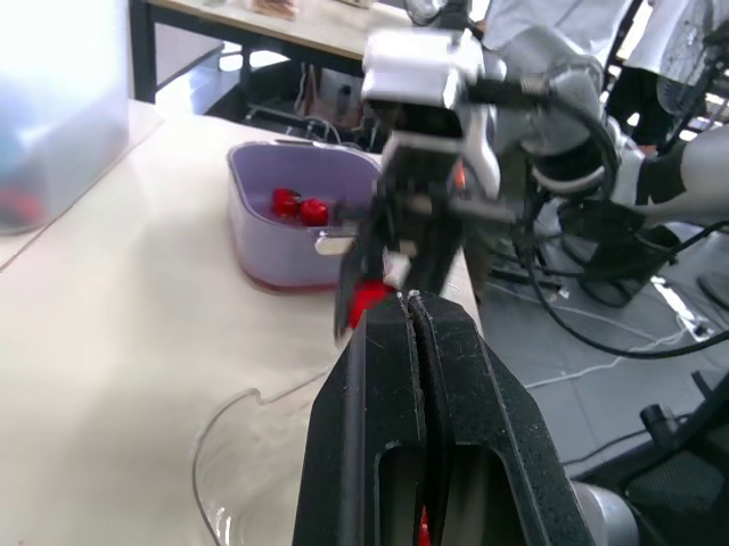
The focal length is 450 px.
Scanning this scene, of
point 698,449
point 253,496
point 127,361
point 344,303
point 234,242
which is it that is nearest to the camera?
point 344,303

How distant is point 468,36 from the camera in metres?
0.18

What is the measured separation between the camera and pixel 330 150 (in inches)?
18.18

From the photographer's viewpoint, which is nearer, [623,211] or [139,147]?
[623,211]

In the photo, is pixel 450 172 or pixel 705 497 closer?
pixel 450 172

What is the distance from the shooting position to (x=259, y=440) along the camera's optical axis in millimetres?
273

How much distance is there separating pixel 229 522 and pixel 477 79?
0.25m

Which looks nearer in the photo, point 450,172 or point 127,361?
point 450,172

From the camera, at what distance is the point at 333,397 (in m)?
0.07

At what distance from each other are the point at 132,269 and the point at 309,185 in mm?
190

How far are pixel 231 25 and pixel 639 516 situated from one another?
4.007 ft

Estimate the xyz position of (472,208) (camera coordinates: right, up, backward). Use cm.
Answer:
(5.1, 3.1, -21.4)

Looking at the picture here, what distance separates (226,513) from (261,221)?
7.52 inches

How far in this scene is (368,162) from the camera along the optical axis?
1.519 feet

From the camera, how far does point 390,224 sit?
8.72 inches

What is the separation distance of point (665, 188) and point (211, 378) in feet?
1.15

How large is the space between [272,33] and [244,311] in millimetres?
959

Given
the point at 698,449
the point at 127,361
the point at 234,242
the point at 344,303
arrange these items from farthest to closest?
the point at 698,449, the point at 234,242, the point at 127,361, the point at 344,303

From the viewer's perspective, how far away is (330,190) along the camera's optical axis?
480 mm

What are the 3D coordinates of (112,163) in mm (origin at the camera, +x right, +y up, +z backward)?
(-269, 119, -473)

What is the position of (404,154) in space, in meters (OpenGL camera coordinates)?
(0.019, 0.056, -0.209)

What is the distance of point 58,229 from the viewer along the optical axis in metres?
0.38

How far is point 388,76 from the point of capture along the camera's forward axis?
17.4cm
